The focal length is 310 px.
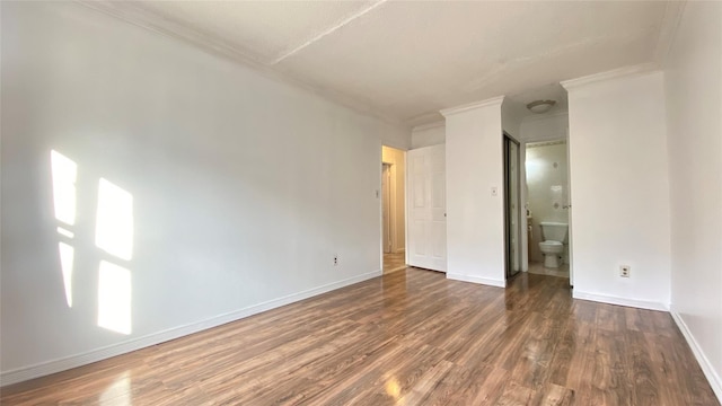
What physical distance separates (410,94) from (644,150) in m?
2.51

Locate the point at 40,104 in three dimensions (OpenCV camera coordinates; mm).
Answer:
(-1991, -612, 1902)

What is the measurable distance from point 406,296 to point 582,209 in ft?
7.15

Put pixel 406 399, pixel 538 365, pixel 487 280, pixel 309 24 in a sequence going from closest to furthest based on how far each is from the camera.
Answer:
pixel 406 399 < pixel 538 365 < pixel 309 24 < pixel 487 280

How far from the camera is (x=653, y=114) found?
305 cm

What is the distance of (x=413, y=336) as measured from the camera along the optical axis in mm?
2443

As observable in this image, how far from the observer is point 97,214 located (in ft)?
6.89

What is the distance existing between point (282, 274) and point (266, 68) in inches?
83.8

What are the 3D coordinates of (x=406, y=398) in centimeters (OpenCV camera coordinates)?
(25, 106, 166)

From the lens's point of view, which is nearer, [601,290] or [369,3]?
[369,3]

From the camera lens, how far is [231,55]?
2807mm

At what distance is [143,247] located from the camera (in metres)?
2.31

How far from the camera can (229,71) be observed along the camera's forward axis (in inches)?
112

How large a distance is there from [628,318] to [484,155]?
228 cm

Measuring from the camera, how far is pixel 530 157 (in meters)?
6.08

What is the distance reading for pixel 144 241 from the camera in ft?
7.59

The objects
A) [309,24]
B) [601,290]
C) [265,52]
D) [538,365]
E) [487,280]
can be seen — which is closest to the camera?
[538,365]

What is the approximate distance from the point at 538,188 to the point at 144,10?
6.41 m

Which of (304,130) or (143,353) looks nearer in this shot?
(143,353)

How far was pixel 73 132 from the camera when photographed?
6.63 ft

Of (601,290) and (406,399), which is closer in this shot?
(406,399)

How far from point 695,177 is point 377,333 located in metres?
2.51

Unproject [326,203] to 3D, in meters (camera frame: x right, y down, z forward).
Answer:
(-0.43, 0.01, 3.80)
